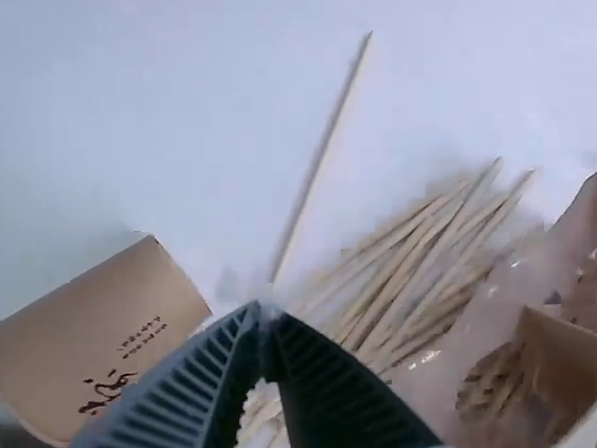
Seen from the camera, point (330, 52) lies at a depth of 27.9 centimetres.
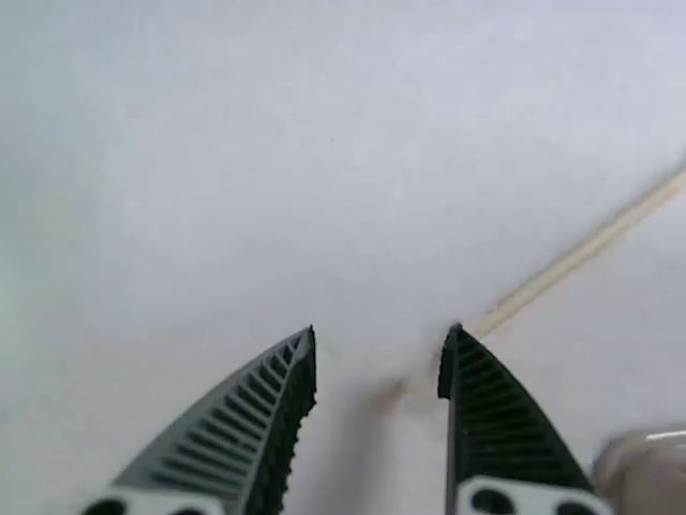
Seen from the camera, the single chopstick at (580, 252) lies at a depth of 17.1 centimetres.
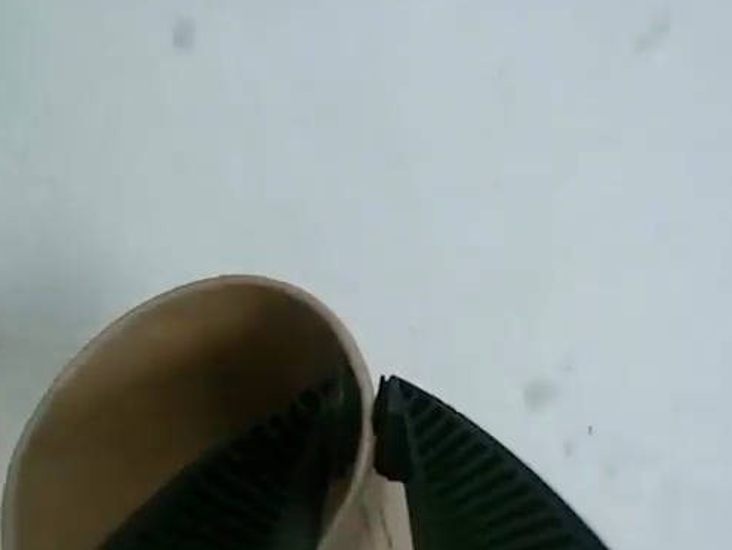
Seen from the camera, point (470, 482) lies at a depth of 10.1 centimetres.
